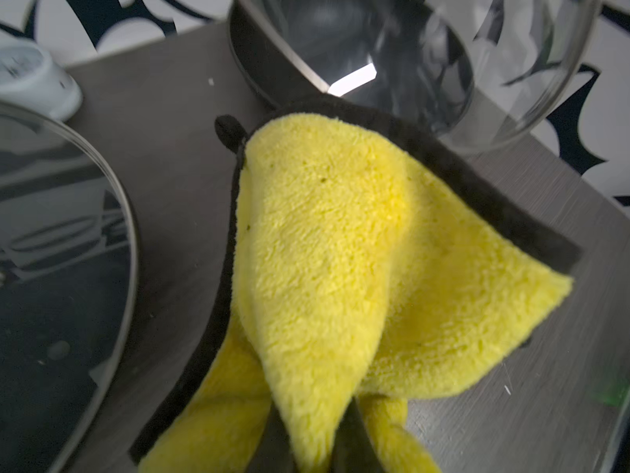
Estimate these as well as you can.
Distance of pixel <508, 66> from the lens (inches)? Round it. Tell me briefly.
Answer: About 18 in.
Determine the distance from pixel <563, 340> to pixel <570, 321>. In inches, please. Round it. Tell me briefly.
Answer: That's roughly 1 in.
Answer this for the image: pixel <283, 215> closer to the camera than pixel <563, 340>?
Answer: yes
dist pixel <508, 66> to pixel <283, 215> (inches)? Round it. Tell me briefly.
Answer: Around 23 in.
